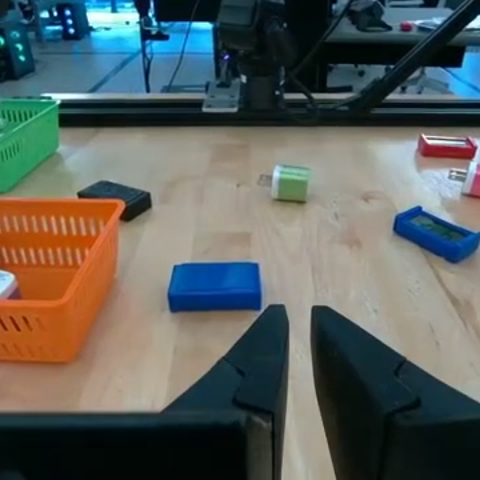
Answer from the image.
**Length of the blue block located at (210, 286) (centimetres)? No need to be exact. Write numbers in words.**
Six centimetres

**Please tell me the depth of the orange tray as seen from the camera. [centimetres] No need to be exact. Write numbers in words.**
Thirty-one centimetres

